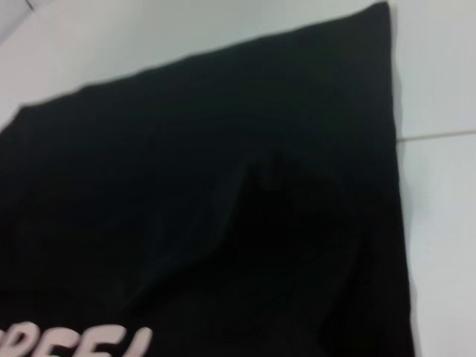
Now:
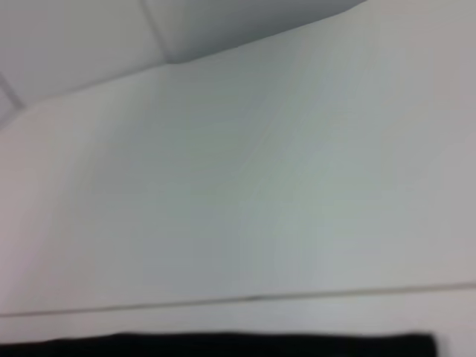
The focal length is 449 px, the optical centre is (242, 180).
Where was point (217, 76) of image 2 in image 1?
out of view
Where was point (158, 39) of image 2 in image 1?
out of view
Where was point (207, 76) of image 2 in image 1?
out of view
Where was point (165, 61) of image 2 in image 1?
out of view
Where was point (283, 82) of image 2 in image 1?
out of view
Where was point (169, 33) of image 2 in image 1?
out of view
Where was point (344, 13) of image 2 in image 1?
out of view
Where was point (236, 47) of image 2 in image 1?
out of view
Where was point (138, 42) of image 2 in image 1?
out of view
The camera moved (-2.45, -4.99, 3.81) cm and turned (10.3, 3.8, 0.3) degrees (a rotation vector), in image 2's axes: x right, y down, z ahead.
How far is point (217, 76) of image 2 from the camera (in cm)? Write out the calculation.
Same point in image 1: out of view, so can't triangulate
Depth by eye: about 74.2 cm
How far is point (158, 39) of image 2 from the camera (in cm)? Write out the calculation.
Same point in image 1: out of view, so can't triangulate
Depth by eye: about 83.5 cm
